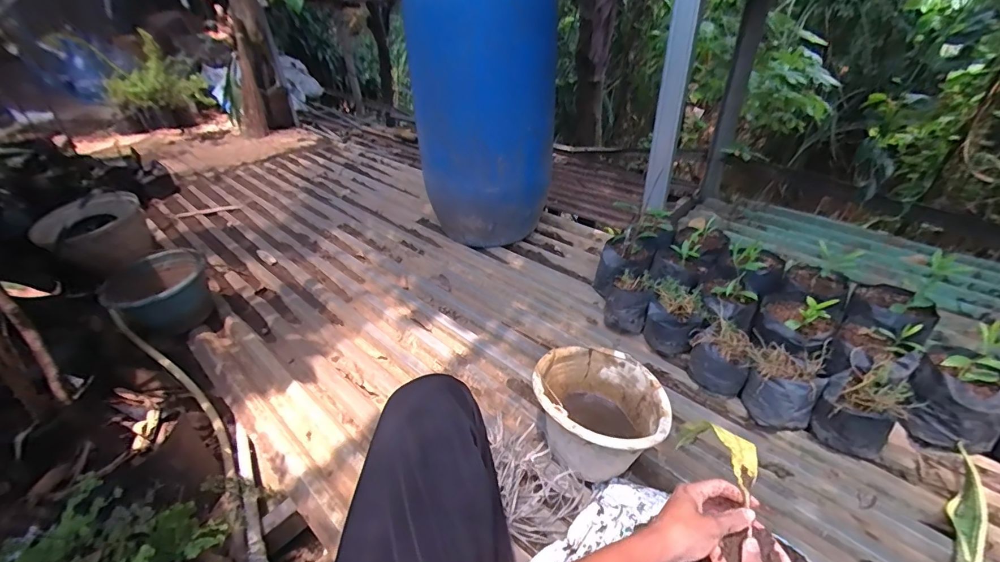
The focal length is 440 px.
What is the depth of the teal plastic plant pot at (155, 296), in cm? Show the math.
Endpoints: (98, 293), (211, 293)
True size ≈ 31.4 cm
Size in the image = 211 − 98 = 113 px
Depth = focal length × true size ÷ size in the image = 440 × 31.4 ÷ 113 = 122.3 cm
